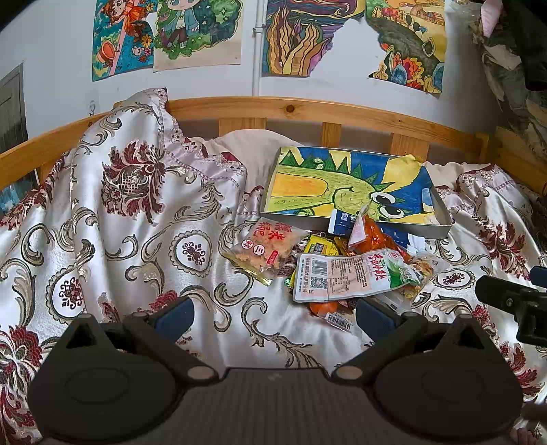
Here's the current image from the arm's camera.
Question: Give me the range from the camera to the spot at pixel column 372, row 51. Roughly is fine. Tell me briefly.
Answer: I'd estimate 504 mm.

Question: is the camera less than 700 mm away from the spot at pixel column 270, row 312
Answer: yes

Question: Tell me if the spot at pixel column 122, row 148 is beyond 700 mm from the camera.
Answer: no

Question: How far does the spot at pixel column 181, row 260 sit from the spot at pixel column 143, row 268? Roughly is fine. Tell me briefly.
Answer: roughly 54 mm

Question: Find the real distance, not the image one, between the spot at pixel column 122, row 148 and the spot at pixel column 270, row 312. Roughly is fine. Tell me briefly.
Answer: 377 mm or so.

Question: Distance of the spot at pixel column 271, row 126 from camera < 400 mm?
Answer: no

Question: Which one's further back, the spot at pixel column 360, row 169 or the spot at pixel column 143, row 268? Tell me briefly.
Answer: The spot at pixel column 360, row 169, it's more distant.

Question: I need the actual distance from the spot at pixel column 372, row 51 to the spot at pixel column 360, row 169, not the on-screen one. Roughly is fine. Tell me briefly.
Answer: Estimated: 343 mm.

